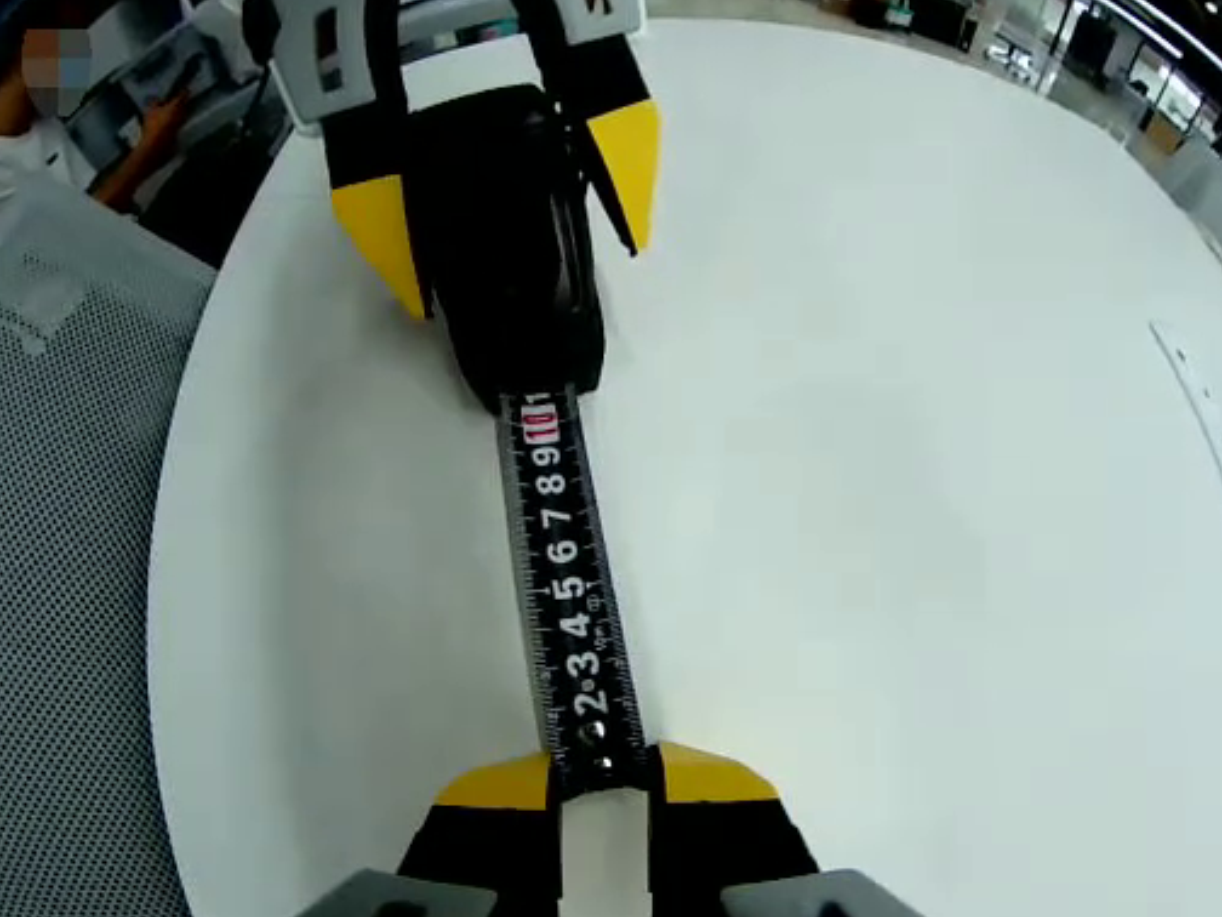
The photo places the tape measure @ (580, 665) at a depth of 12.2 cm.
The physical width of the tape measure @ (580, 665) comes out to 2.4 cm.
